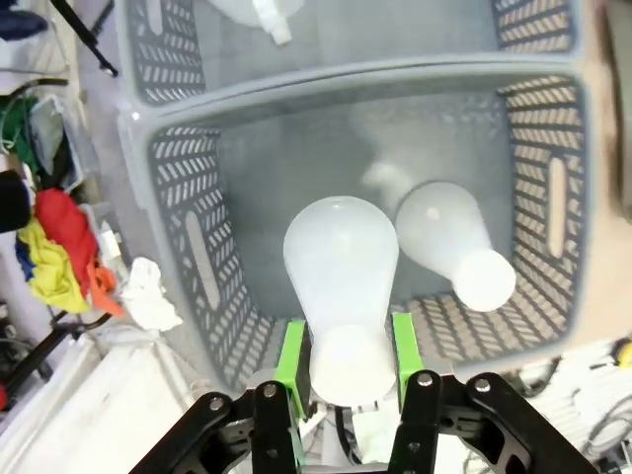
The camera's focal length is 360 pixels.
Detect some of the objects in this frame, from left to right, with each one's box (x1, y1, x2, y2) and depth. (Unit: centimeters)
- yellow cloth: [18, 217, 89, 313], 111.3 cm
- red cloth: [35, 189, 98, 296], 110.3 cm
- orange cloth: [87, 259, 125, 316], 121.0 cm
- gray plastic basket: [117, 0, 582, 109], 24.2 cm
- white cloth: [120, 258, 183, 331], 133.1 cm
- gray plastic basket: [125, 63, 592, 390], 33.2 cm

